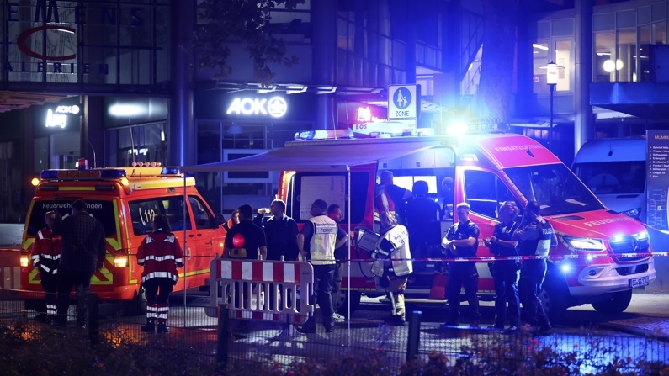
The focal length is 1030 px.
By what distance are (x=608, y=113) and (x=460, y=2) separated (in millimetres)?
7987

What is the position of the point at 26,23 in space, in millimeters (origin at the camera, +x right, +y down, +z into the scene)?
(-8598, -4581, 28844)

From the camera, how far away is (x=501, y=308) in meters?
12.8

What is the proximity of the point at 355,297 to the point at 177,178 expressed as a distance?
358 cm

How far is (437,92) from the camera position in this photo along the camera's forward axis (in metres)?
48.9

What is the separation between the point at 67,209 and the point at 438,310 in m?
5.70

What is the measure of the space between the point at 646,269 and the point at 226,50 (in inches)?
582

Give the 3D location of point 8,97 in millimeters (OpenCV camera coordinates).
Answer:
(-8924, -2467, 28312)

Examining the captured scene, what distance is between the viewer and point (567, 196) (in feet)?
47.9

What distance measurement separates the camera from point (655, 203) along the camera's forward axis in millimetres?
20125

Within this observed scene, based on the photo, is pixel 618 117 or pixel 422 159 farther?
pixel 618 117

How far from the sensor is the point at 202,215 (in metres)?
16.7

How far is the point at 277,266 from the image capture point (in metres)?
11.8

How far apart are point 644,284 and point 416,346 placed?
7.15 m

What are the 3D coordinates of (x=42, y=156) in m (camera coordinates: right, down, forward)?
(-10.79, -1.18, 38.19)

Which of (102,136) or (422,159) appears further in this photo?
(102,136)

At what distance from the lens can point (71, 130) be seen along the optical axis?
34.7 m

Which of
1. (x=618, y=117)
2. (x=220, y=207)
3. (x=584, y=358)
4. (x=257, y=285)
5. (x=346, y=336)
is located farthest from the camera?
(x=618, y=117)

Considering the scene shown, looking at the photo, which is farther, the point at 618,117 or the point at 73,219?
the point at 618,117

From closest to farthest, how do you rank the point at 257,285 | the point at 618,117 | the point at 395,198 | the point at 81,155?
the point at 257,285, the point at 395,198, the point at 81,155, the point at 618,117

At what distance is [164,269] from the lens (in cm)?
1321

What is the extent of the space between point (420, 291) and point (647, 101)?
1306 cm

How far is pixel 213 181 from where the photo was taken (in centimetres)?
2814
